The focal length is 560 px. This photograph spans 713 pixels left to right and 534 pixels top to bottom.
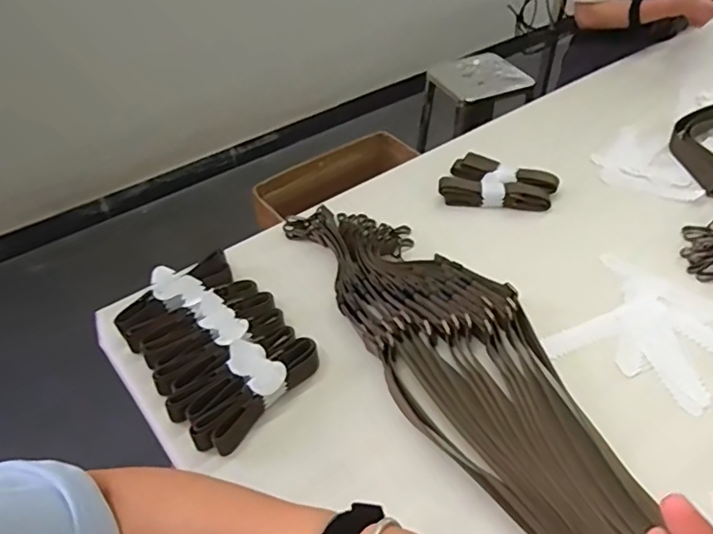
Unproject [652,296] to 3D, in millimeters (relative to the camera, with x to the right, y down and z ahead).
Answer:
(456, 45, 861)

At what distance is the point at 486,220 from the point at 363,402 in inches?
17.09

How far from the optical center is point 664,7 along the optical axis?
1.337 m

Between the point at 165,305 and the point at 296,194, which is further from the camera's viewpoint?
the point at 296,194

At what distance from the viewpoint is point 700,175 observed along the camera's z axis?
3.509 ft

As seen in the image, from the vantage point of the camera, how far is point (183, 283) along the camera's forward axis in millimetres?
840

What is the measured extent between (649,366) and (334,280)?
1.517 feet

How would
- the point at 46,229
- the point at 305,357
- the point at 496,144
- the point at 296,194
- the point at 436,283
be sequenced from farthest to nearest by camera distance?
the point at 46,229, the point at 296,194, the point at 496,144, the point at 436,283, the point at 305,357

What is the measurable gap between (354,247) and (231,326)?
244mm

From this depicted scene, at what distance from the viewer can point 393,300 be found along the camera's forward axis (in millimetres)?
832

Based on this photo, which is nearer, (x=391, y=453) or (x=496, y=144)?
(x=391, y=453)

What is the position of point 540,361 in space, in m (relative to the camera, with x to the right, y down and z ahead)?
(0.250, 0.129, 0.759)

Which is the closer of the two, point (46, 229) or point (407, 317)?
point (407, 317)

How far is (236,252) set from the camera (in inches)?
38.55

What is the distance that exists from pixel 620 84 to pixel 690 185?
0.382 metres

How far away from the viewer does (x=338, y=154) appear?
140.2 centimetres

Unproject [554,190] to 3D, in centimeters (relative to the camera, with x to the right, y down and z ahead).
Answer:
(36.6, -14.2, 103.2)

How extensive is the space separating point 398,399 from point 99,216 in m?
1.934

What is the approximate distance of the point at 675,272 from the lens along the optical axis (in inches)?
35.33

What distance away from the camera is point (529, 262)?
92.9 centimetres

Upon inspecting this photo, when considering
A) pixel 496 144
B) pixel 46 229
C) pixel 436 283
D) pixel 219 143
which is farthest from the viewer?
pixel 219 143

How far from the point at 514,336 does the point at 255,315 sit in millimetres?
368

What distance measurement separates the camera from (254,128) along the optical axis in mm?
2585
